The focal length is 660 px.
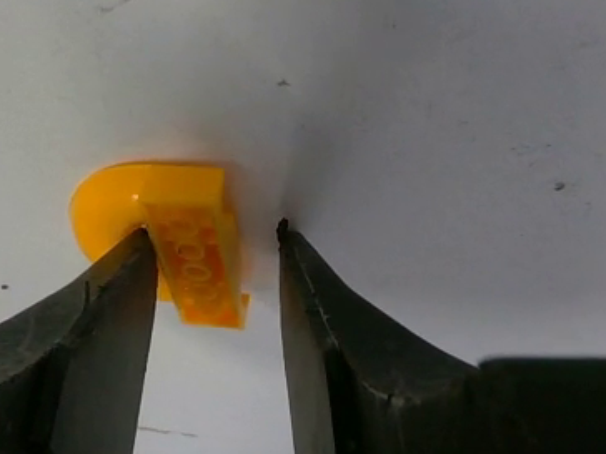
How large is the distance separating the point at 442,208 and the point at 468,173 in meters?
0.012

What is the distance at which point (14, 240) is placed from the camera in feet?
0.514

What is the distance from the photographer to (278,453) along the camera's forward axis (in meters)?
0.263

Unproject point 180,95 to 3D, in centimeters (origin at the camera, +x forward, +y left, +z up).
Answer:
(11.6, 2.2, 2.4)

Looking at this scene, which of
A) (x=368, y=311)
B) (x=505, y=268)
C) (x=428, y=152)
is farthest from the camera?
(x=505, y=268)

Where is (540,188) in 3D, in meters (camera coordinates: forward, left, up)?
(0.132, -0.046, 0.008)

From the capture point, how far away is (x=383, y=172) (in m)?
0.130

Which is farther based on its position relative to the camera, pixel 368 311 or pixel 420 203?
pixel 420 203

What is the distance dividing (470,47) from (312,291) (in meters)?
0.047

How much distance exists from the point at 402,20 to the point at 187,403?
0.551 ft

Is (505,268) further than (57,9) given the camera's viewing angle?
Yes

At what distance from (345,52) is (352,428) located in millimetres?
72

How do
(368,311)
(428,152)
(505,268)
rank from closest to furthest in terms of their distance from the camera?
(368,311) → (428,152) → (505,268)

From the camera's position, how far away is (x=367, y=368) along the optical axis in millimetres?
75

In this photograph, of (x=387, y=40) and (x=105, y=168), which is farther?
(x=105, y=168)

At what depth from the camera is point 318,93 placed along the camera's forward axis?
11.5cm

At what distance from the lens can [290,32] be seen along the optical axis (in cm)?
10.4

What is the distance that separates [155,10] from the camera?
10.2 cm

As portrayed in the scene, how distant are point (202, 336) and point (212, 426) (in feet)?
0.228

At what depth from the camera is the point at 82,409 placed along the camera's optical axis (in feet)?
0.275

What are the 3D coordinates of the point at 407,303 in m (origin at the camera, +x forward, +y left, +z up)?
(0.169, -0.026, -0.019)

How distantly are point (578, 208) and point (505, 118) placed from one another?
31 millimetres

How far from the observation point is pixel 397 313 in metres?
0.173
